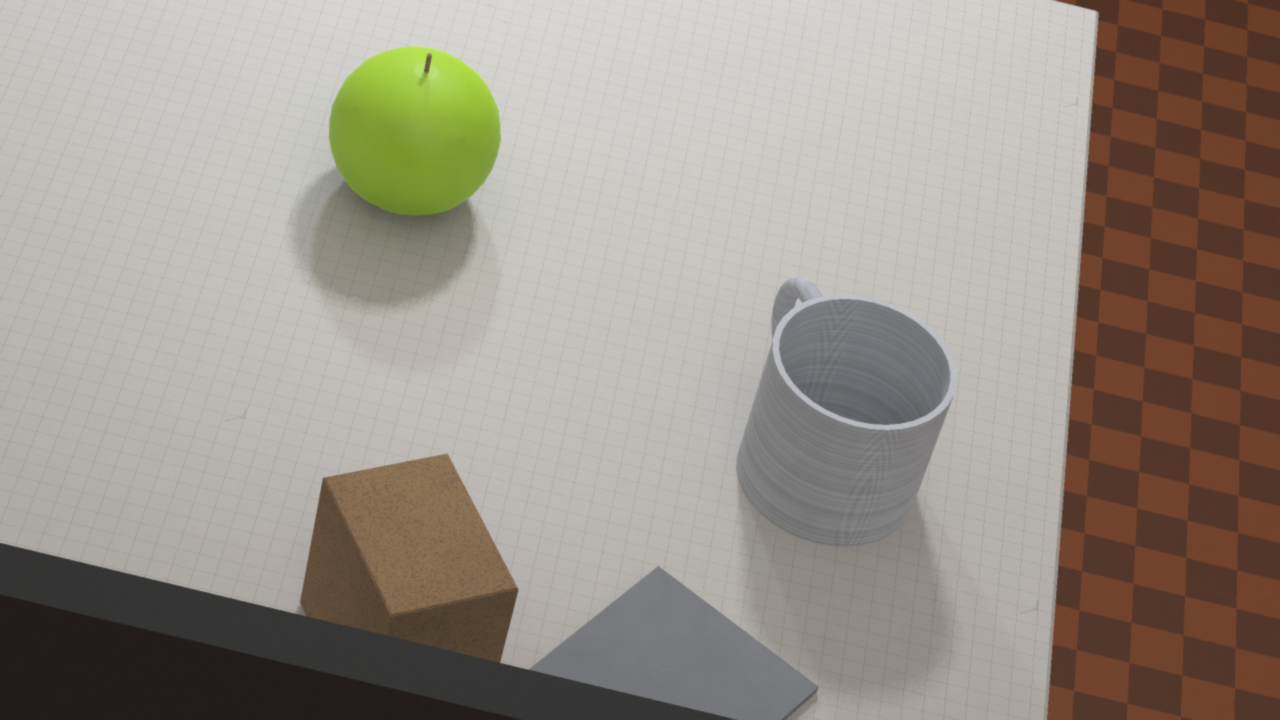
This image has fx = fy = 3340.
What's the actual width across the mug at column 855, row 379?
[a] 0.05 m
[b] 0.14 m
[c] 0.08 m
[d] 0.23 m
[c]
Next, the distance between the box at column 409, row 559 and the tile at column 679, row 655.
[a] 0.31 m
[b] 0.15 m
[c] 1.26 m
[d] 0.62 m
[b]
